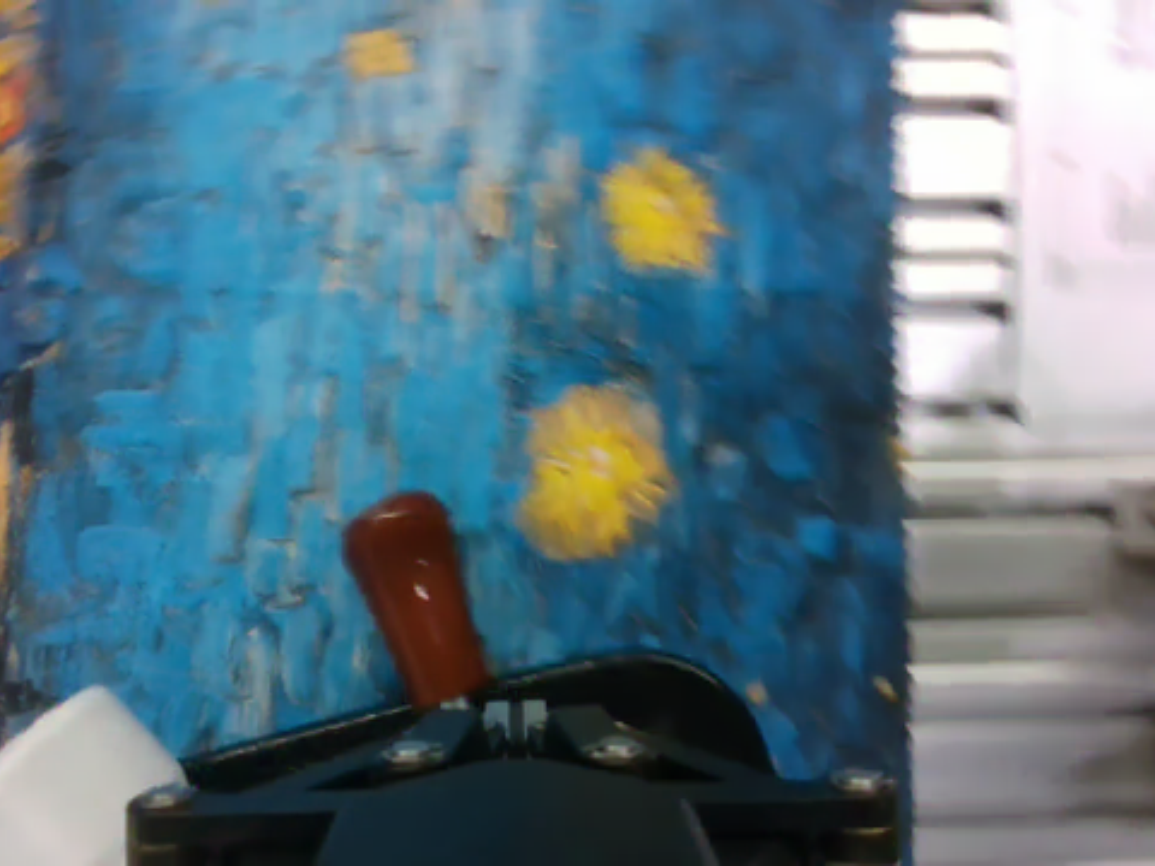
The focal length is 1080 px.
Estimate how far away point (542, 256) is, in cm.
42.6
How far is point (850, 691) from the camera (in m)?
0.423
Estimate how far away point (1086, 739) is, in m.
0.424
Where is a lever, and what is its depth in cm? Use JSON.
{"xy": [400, 542], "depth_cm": 38.4}
